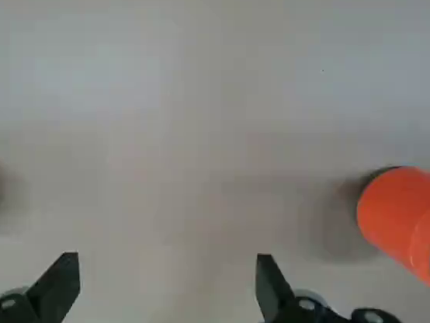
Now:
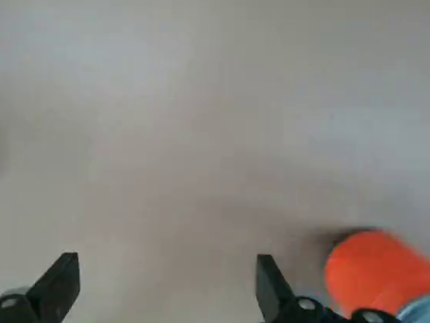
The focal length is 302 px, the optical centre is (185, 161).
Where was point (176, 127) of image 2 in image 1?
[177, 123]
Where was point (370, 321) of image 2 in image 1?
on the gripper
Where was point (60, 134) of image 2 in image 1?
[72, 160]
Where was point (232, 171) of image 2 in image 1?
[241, 148]
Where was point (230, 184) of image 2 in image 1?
[243, 161]
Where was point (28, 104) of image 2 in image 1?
[34, 141]
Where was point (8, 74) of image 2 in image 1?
[8, 119]
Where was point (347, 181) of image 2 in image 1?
[354, 127]
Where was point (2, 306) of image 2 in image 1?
on the gripper
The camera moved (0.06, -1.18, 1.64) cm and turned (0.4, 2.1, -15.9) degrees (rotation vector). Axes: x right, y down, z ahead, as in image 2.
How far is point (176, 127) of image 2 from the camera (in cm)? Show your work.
Same point in image 1: (177, 123)
Lens distortion: small
Corrected for the turn = (177, 123) rotated by (-0.4, -2.1, 15.9) degrees = (176, 123)
Parallax in y = 123 - 127 = -4 px, too small to triangulate
Estimated depth ≈ 60.7 cm
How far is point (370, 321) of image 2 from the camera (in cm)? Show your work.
Same point in image 1: it moves with the camera, so can't triangulate
Estimated depth ≈ 8.8 cm
